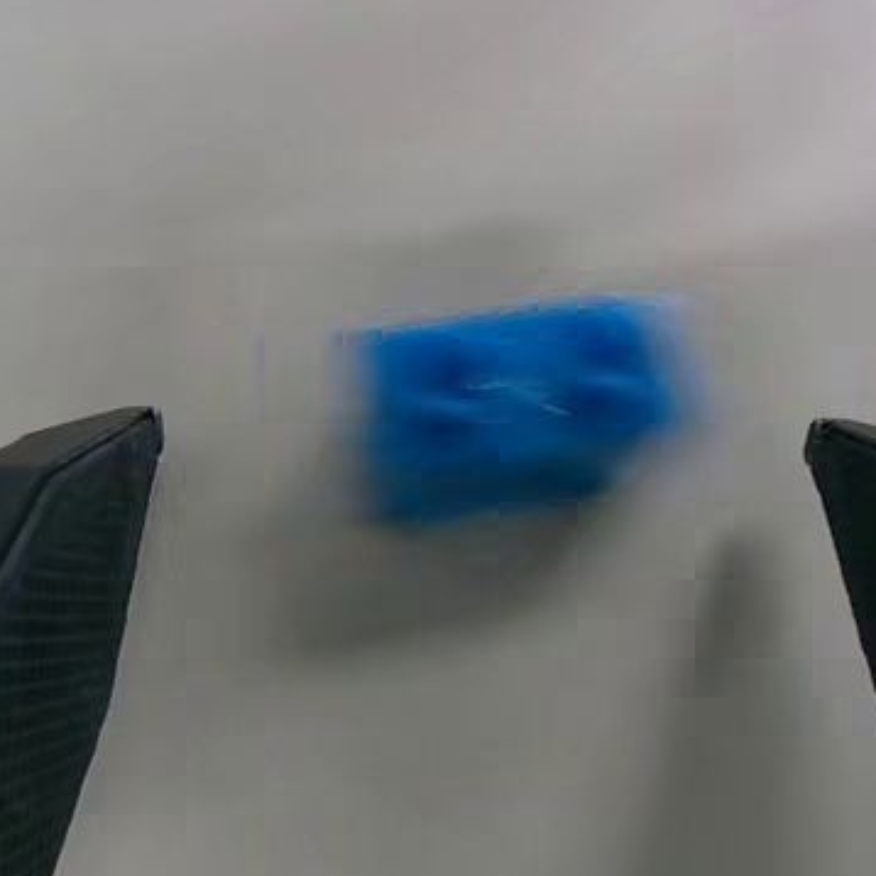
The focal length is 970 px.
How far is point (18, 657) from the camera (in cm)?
6.6
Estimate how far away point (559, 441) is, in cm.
10.0
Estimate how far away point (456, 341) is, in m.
0.10
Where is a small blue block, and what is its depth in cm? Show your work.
Position in the image: (500, 409)
Endpoints: (365, 430), (670, 386)
Apparent size = sqrt((670 - 365)^2 + (430 - 386)^2) = 308 px
Physical size ≈ 3.2 cm
Distance from the camera = focal length * physical size / apparent size = 970 * 3.2 / 308 = 10.1 cm
